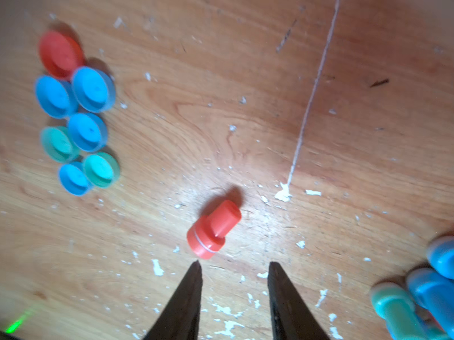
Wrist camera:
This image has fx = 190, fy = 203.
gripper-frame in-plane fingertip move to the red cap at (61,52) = left by 12 centimetres and up by 9 centimetres
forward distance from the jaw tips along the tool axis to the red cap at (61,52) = 8 centimetres
